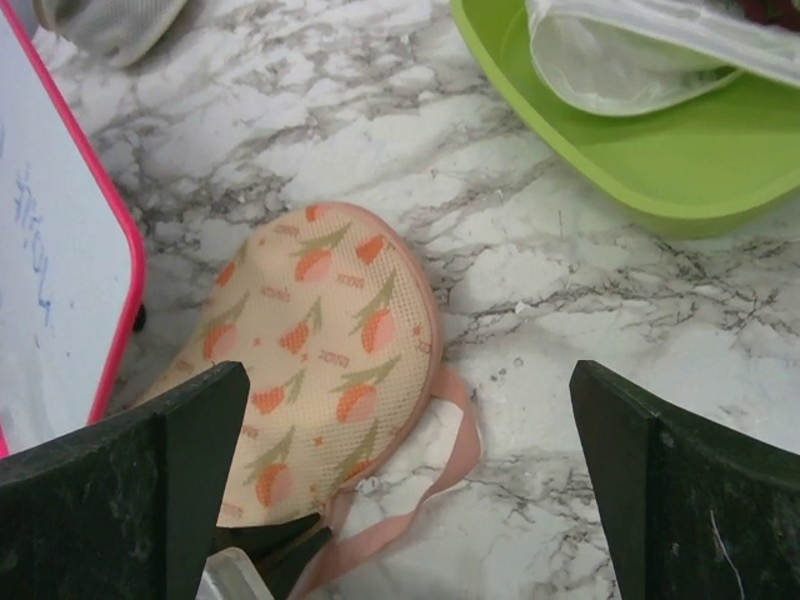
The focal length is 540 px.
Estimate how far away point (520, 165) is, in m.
0.40
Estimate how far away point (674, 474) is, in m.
0.09
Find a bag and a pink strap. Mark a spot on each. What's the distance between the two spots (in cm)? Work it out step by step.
Bag: pixel (321, 315), depth ~ 36.1 cm
Pink strap: pixel (346, 555), depth ~ 34.5 cm
Difference across the image ~ 15.4 cm
Depth difference = 36.1 - 34.5 = 1.6 cm
Total distance = sqrt(difference across the image**2 + depth difference**2) = sqrt(15.4**2 + 1.6**2) = 15.5 cm
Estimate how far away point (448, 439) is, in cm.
34.7
